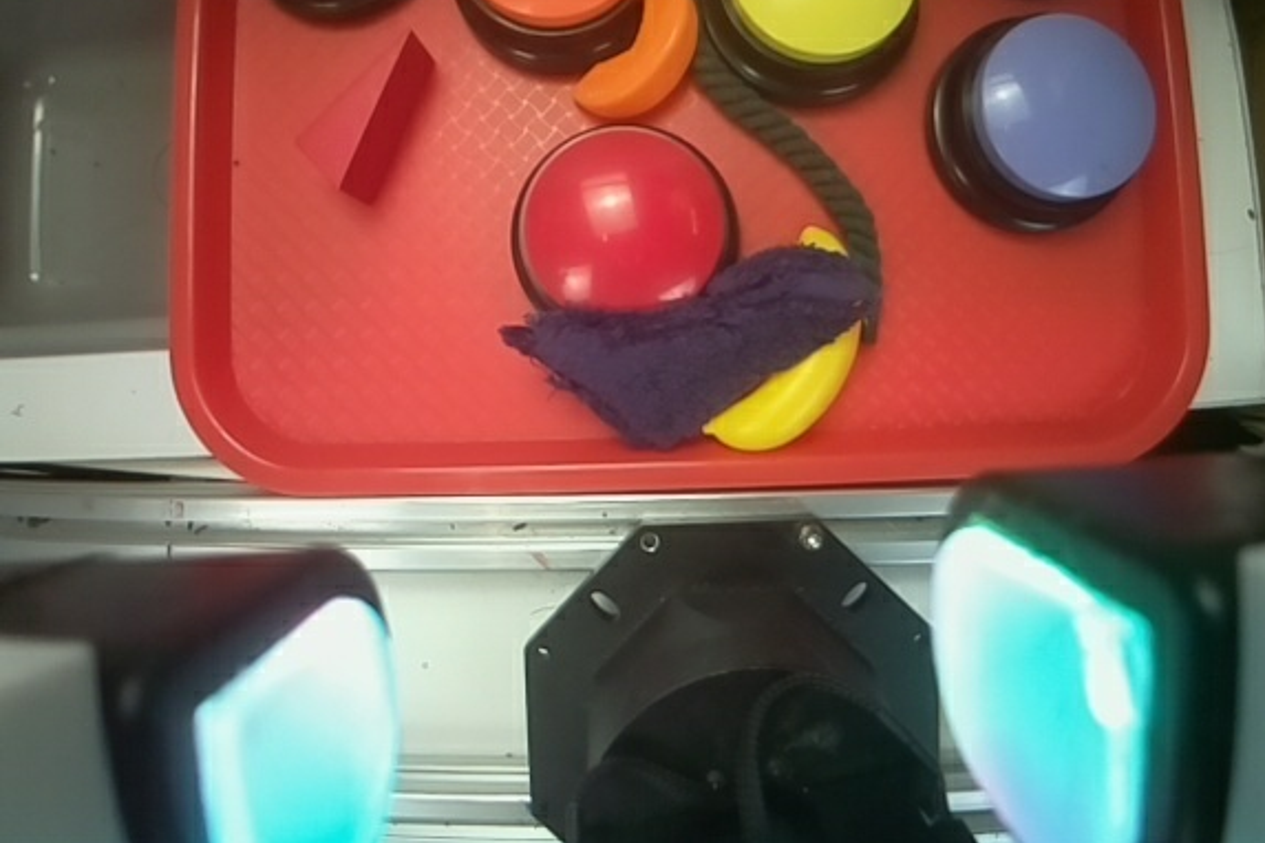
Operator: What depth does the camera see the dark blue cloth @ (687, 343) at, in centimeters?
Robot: Maybe 24.5 cm.
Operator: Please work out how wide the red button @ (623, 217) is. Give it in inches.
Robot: 3.0 in or so.
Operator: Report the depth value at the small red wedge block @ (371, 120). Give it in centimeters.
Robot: Around 26.5 cm.
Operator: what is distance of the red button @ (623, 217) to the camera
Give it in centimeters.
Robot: I'd estimate 25.4 cm.
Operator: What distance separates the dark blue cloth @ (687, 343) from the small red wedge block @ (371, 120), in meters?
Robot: That's roughly 0.143 m.
